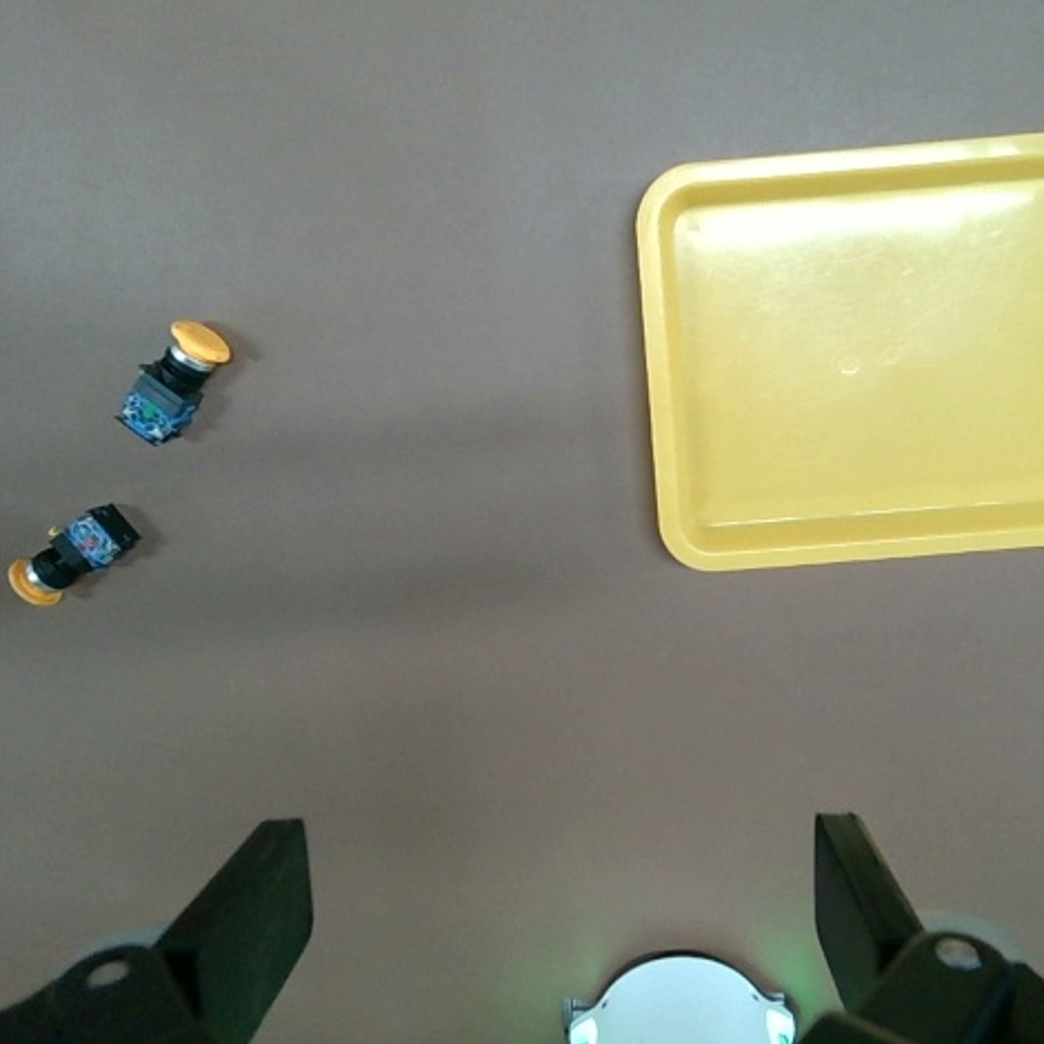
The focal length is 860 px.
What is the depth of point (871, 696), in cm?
64.7
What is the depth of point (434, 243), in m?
0.562
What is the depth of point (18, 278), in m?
0.569
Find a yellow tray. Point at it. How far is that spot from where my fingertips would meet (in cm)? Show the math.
Where the fingertips would meet: pixel (563, 832), depth: about 16.4 cm
Yellow tray: pixel (905, 343), depth: about 57.9 cm
Ahead = object depth - fingertip depth = 57.9 - 16.4 = 41.5 cm
Right of the fingertips: about 20.3 cm
Down from the fingertips: about -17.8 cm
Total distance = sqrt(ahead^2 + right^2 + down^2) = sqrt(41.5^2 + 20.3^2 + (-17.8)^2) = 49.5 cm
